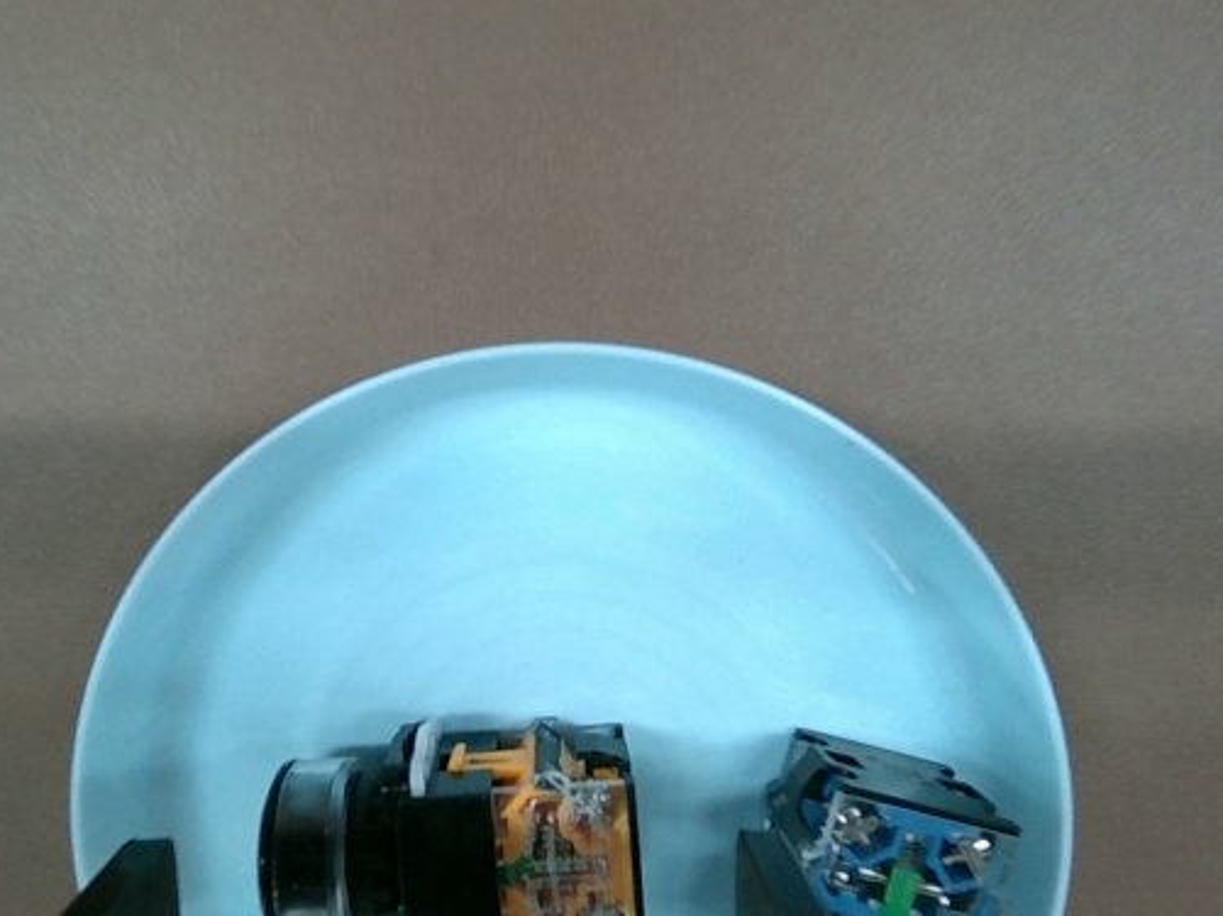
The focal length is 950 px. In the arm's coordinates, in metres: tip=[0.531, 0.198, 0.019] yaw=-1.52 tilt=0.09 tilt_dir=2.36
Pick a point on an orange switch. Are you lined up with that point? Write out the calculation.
Orange switch: at (469, 868)
Where the gripper would land: (463, 854)
Offset right in the image ≈ 0.001 m
Offset up in the image ≈ -0.002 m
Image right, in the arm's axes = (cos(yaw), sin(yaw)) = (cos(-1.52), sin(-1.52)) = (0.051, -0.999)
Image up, in the arm's axes = (-sin(yaw), cos(yaw)) = (0.999, 0.051)
Move = offset right × image right + offset up × image up = 0.001 × (0.051, -0.999) + (-0.002) × (0.999, 0.051) = (-0.002, -0.001) m
Goal = tip + move = (0.531, 0.198) + (-0.002, -0.001) = (0.529, 0.197) m
Distance to move = √((-0.002)² + (-0.001)²) = 0.002 m
Lined up (within 0.02 m)? 0.002 < 0.02, so yes
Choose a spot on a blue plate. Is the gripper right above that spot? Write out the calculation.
Blue plate: at (540, 487)
Where the gripper would land: (463, 854)
Offset right in the image ≈ 0.013 m
Offset up in the image ≈ 0.060 m
Image right, in the arm's axes = (cos(yaw), sin(yaw)) = (cos(-1.52), sin(-1.52)) = (0.051, -0.999)
Image up, in the arm's axes = (-sin(yaw), cos(yaw)) = (0.999, 0.051)
Move = offset right × image right + offset up × image up = 0.013 × (0.051, -0.999) + 0.060 × (0.999, 0.051) = (0.061, -0.010) m
Goal = tip + move = (0.531, 0.198) + (0.061, -0.010) = (0.592, 0.188) m
Distance to move = √(0.061² + (-0.010)²) = 0.062 m
Lined up (within 0.02 m)? 0.062 ≥ 0.02, so no
